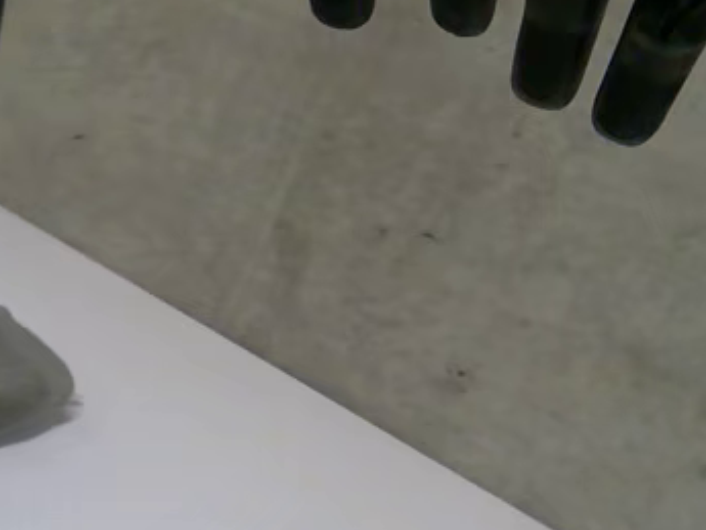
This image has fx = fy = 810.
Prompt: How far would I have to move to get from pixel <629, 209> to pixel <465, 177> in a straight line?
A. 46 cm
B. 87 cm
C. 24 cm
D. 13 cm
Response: D

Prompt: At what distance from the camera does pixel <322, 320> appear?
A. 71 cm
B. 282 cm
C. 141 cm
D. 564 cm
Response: A

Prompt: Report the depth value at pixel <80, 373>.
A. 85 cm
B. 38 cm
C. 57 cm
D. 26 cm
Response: C

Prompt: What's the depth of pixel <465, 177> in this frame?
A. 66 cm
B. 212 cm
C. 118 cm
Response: A

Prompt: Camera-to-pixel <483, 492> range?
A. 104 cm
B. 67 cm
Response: B

